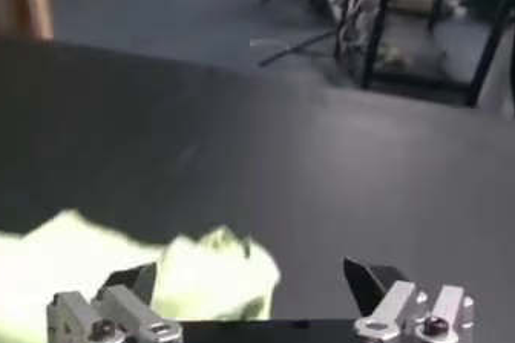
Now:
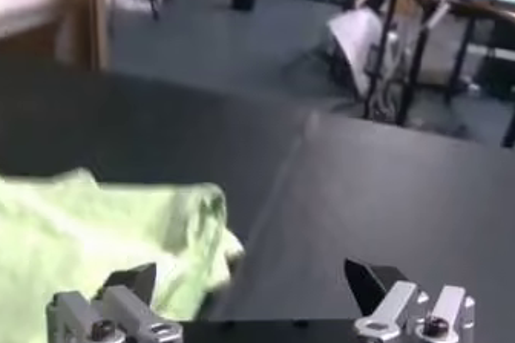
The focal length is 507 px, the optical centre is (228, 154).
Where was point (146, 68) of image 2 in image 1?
[118, 7]
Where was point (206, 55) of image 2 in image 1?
out of view
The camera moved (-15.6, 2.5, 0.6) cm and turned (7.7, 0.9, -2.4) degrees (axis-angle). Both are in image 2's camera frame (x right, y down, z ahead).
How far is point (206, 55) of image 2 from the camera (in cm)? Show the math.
Match in image 1: out of view, so can't triangulate
Depth by eye ≈ 308.1 cm
